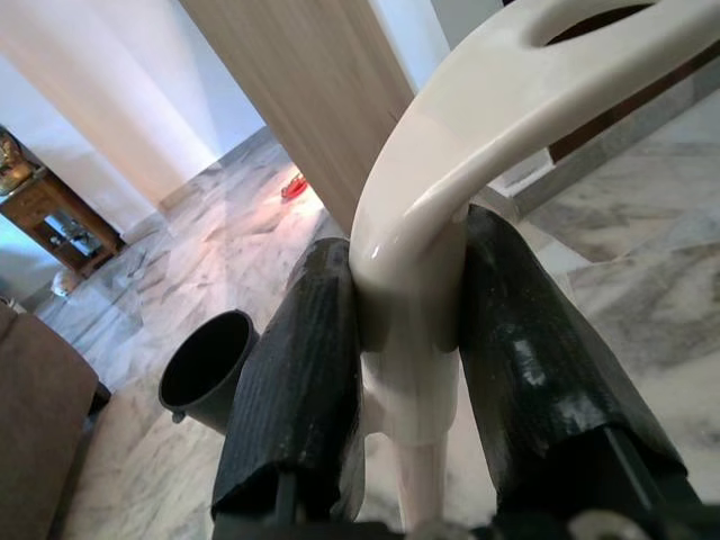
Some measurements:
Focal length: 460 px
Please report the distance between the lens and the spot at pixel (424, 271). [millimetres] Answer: 70 millimeters.
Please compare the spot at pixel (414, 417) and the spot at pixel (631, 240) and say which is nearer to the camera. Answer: The spot at pixel (414, 417).
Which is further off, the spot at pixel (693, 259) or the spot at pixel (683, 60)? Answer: The spot at pixel (693, 259).
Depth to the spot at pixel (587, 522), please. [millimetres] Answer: 68 millimeters.
